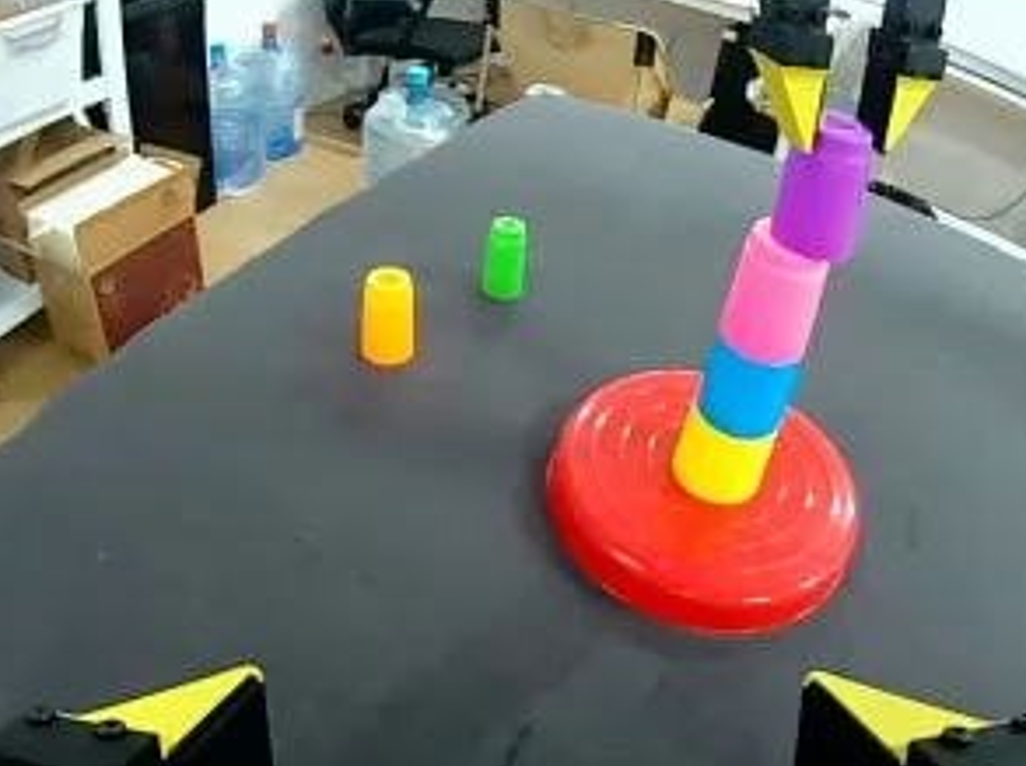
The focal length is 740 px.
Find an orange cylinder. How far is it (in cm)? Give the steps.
Position in the image: (390, 313)
Endpoints: (388, 267), (388, 369)
Size in pixels = 369 - 267 = 102 px
Physical size ≈ 6.6 cm
Depth = focal length * physical size / size in pixels = 740 * 6.6 / 102 = 47.9 cm
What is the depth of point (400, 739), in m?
0.287
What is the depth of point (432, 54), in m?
2.425
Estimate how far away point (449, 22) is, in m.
2.679
